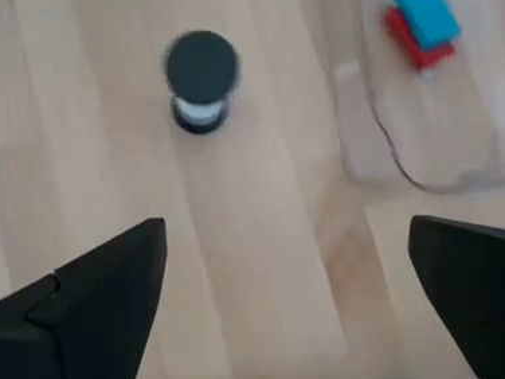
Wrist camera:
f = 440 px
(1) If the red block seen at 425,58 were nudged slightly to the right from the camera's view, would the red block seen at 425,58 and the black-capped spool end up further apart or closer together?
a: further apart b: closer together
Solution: a
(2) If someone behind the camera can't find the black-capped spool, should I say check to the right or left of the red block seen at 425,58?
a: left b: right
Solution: a
